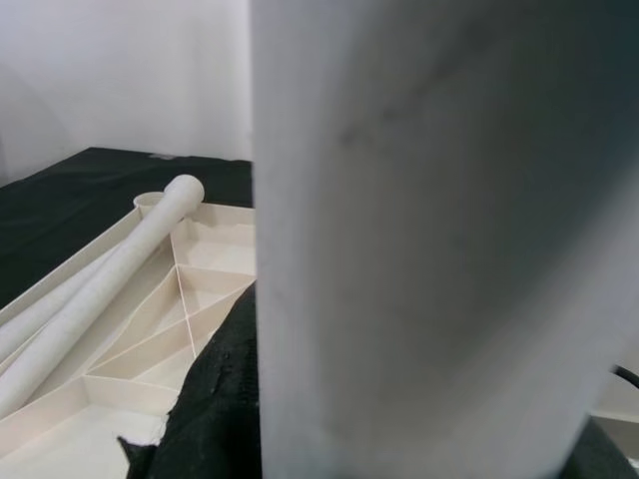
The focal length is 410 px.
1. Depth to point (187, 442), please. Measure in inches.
2.3
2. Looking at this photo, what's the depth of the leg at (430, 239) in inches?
2.0
